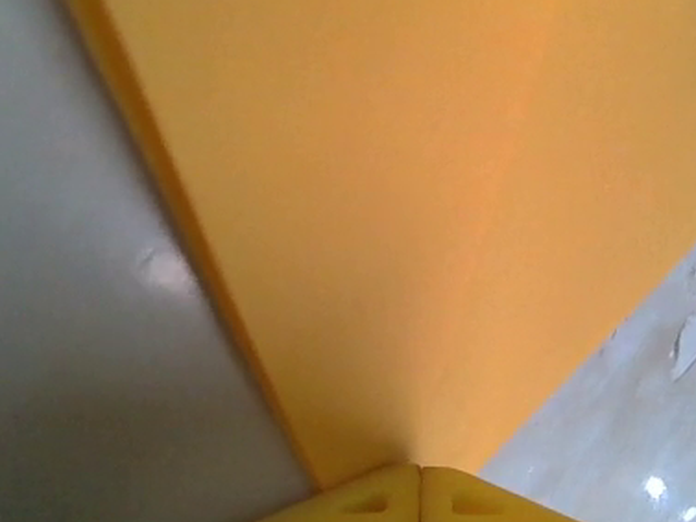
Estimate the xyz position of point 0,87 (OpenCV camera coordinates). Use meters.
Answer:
(-0.025, -0.013, 0.054)

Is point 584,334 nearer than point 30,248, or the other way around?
point 30,248

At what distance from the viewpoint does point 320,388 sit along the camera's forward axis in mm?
80

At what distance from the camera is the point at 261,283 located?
7.1 cm

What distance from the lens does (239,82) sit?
0.06m

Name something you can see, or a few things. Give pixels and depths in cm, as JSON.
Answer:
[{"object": "sheet", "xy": [444, 126], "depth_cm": 8.1}]

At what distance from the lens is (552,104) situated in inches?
3.63

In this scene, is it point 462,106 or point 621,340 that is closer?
point 462,106

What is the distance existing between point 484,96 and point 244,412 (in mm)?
44

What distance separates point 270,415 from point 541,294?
1.74 inches

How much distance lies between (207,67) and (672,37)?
3.02 inches

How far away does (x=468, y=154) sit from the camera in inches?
3.34

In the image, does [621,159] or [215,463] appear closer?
[215,463]

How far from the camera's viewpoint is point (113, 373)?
2.58 inches

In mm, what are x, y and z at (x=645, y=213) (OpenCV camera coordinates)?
(48, -8, 113)

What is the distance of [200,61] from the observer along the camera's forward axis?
0.202 ft

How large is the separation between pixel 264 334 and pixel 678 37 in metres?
0.08

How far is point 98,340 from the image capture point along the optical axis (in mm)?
64
